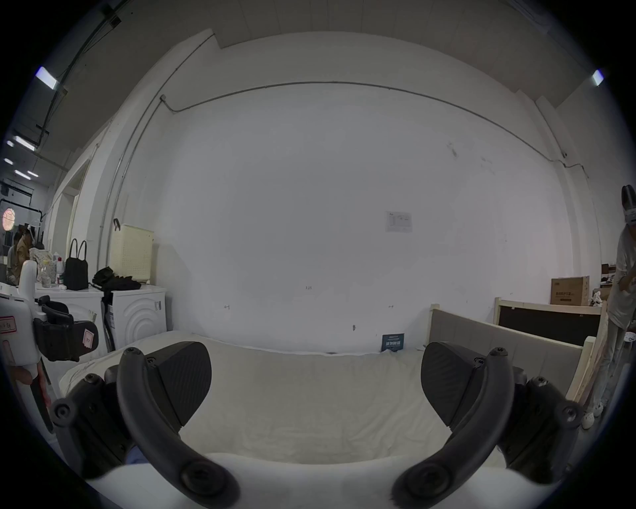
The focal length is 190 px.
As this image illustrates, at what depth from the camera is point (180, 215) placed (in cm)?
147.7

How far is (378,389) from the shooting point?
724 millimetres

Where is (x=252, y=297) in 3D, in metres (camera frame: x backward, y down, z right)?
(-1.354, 0.327, -0.499)

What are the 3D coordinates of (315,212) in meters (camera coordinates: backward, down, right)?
(-1.407, -0.321, -0.023)

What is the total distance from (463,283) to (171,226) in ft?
8.986

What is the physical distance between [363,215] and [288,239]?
59.8cm

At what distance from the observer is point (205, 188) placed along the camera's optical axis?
1493mm

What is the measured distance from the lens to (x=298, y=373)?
2.963 feet

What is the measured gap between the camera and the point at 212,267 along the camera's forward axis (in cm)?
139.7

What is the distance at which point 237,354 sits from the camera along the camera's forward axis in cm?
104.3

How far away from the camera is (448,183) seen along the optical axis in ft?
4.565

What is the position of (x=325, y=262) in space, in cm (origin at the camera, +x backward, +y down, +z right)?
(-136.1, 5.4, 5.5)

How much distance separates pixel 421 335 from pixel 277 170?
1.793 metres

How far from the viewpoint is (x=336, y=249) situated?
4.492ft

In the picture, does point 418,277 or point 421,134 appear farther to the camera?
point 421,134

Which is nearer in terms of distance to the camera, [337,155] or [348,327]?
[348,327]

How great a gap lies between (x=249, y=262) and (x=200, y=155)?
132.7 cm

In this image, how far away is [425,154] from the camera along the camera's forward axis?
1.429m

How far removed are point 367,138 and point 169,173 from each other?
84.41 inches

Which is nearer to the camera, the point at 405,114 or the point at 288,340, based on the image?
the point at 288,340

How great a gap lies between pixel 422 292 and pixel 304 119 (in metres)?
1.881
